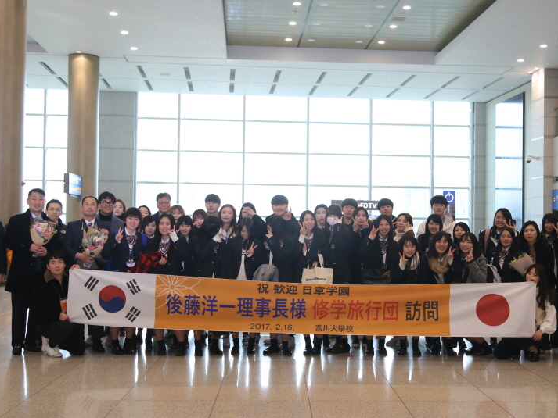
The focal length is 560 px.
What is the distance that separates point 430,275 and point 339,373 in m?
1.61

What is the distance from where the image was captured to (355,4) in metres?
13.3

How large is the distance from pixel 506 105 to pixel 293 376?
712 inches

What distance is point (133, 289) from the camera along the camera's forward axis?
5789 mm

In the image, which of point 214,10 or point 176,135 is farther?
point 176,135

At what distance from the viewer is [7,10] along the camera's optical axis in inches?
392

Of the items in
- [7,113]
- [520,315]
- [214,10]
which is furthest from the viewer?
[214,10]

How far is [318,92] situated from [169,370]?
1641cm

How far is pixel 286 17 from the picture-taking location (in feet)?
47.3

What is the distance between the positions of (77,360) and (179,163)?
1606 centimetres

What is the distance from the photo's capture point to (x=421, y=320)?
5.64 metres

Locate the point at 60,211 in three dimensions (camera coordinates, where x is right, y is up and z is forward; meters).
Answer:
(-2.34, -0.03, 6.09)

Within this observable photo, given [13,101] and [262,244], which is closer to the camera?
[262,244]

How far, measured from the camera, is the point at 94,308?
5.78m

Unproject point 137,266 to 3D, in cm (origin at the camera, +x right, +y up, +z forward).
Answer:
(-151, -62, 602)

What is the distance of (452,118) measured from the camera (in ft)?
71.7

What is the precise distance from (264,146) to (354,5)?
852 centimetres

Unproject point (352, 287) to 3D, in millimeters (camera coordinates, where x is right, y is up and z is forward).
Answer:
(761, -816, 5697)

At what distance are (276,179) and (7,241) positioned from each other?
51.0 ft

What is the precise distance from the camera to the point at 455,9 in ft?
44.7

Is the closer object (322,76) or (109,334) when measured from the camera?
(109,334)

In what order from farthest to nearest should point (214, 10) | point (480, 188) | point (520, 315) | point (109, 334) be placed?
point (480, 188) → point (214, 10) → point (109, 334) → point (520, 315)

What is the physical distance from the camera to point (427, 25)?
14710mm
